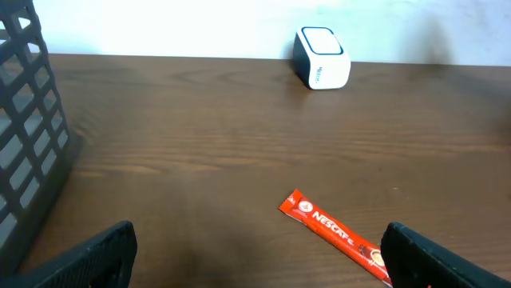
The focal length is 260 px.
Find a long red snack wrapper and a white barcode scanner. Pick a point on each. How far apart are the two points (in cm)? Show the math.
Long red snack wrapper: pixel (297, 206), depth ≈ 28.4 cm
White barcode scanner: pixel (322, 61), depth ≈ 48.1 cm
Difference across the image ≈ 23.6 cm
Depth difference = 48.1 - 28.4 = 19.7 cm
Straight-line distance = √(difference across the image² + depth difference²) = √(23.6² + 19.7²) = 30.7 cm
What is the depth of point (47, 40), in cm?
51.9
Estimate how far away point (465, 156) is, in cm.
39.9
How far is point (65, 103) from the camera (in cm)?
39.6
